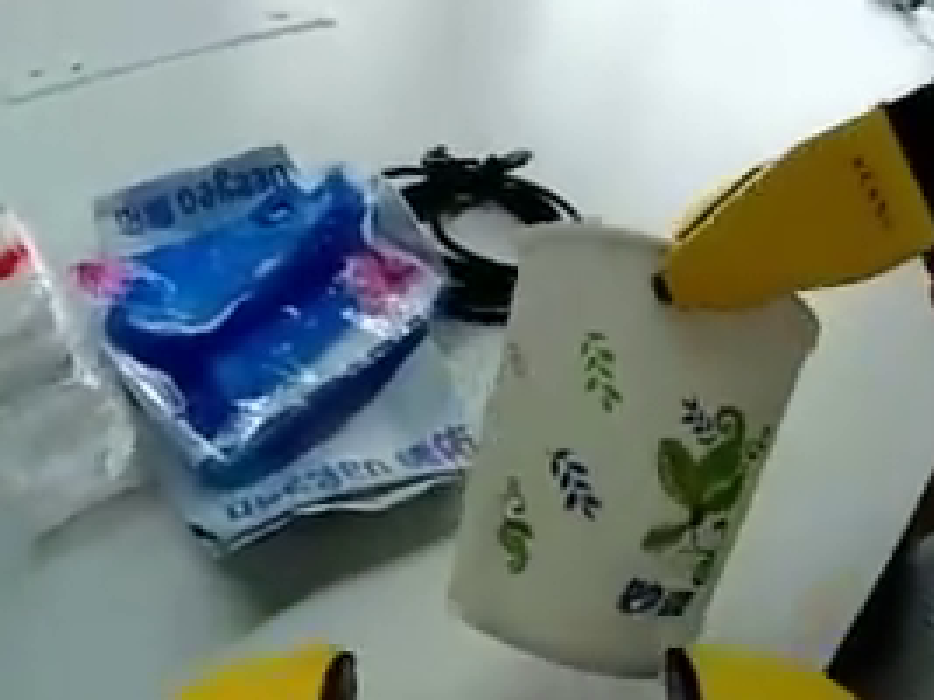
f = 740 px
Q1. Seen from the wrist camera, is moving the crushed plastic bottle toward the paper cup a move to the right or to the left?
A1. right

Q2. i need to know: does the crushed plastic bottle go farther from the camera or closer to the camera when it's moved to the paper cup?
A2. closer

Q3. Is the paper cup too wide for the fingers, given they open to 3.4 cm? (Y/N)
A3. Y

